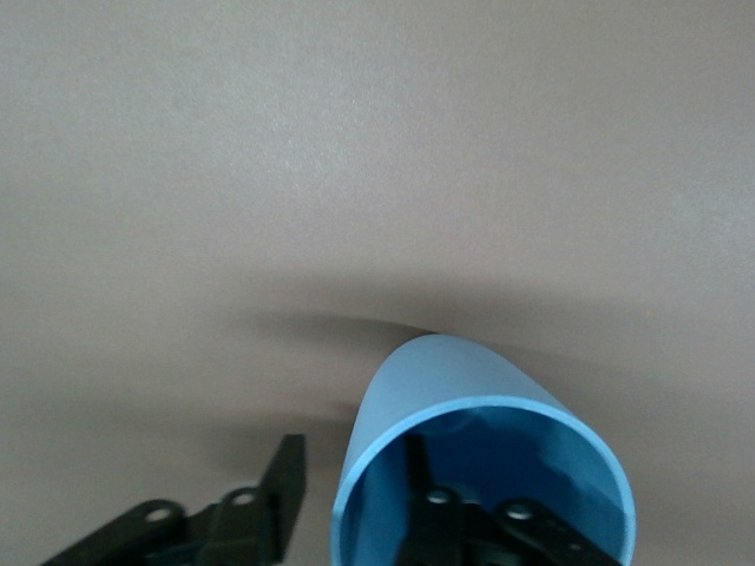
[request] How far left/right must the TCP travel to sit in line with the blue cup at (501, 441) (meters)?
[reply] right: 0.062
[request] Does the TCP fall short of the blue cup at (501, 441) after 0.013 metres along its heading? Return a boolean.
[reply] True
